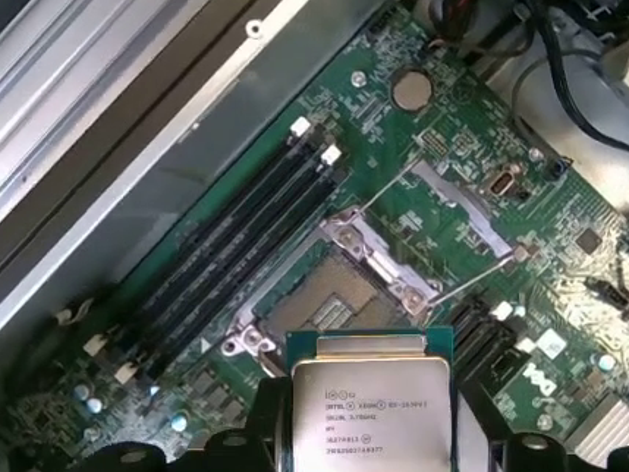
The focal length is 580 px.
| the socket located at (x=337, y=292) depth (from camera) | 29.7 cm |
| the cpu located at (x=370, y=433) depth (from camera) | 13.8 cm |
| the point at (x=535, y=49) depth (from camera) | 31.3 cm |
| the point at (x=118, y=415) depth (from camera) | 30.8 cm |
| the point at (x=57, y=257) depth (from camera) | 15.1 cm |
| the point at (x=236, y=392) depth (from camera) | 30.5 cm |
